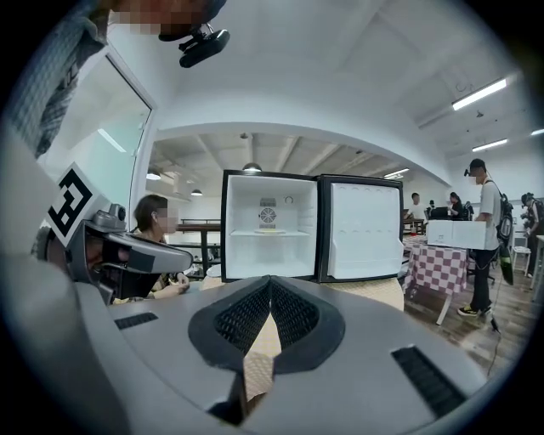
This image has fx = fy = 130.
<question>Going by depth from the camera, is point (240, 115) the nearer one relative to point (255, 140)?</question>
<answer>Yes</answer>
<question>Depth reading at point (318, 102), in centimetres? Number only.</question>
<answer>138.2</answer>
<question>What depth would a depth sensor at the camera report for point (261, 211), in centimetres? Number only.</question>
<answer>71.0</answer>
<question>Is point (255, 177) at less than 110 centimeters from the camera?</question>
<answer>Yes</answer>
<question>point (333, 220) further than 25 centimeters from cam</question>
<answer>Yes</answer>
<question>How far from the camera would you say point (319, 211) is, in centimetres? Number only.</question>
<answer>52.6</answer>
